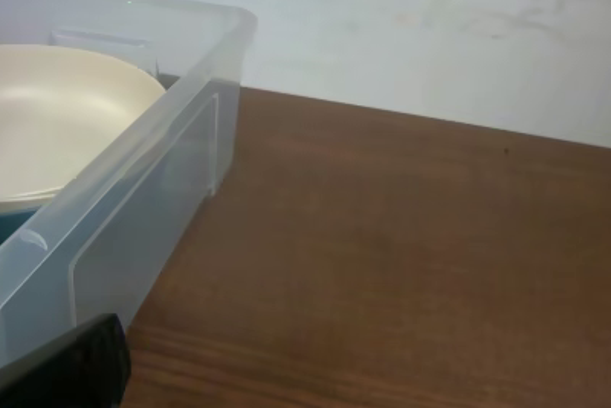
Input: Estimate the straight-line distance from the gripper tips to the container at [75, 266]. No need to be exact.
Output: 15 centimeters.
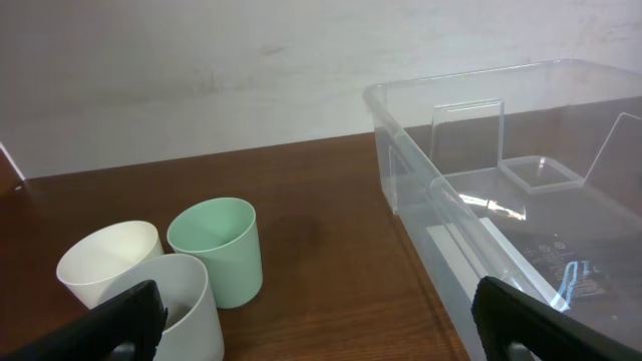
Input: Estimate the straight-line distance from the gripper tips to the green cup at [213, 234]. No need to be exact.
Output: 26 centimeters.
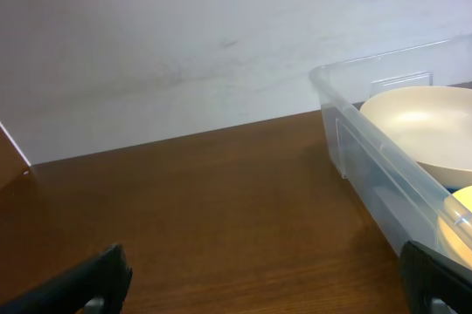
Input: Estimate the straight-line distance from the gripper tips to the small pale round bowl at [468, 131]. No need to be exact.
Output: 40 centimeters.
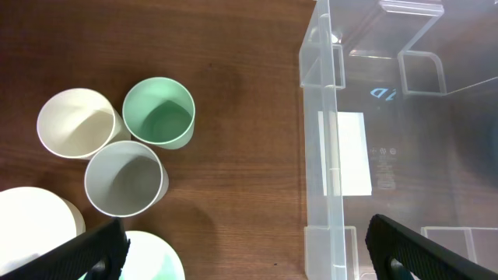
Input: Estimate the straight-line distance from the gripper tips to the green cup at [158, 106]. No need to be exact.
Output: 28 centimeters.
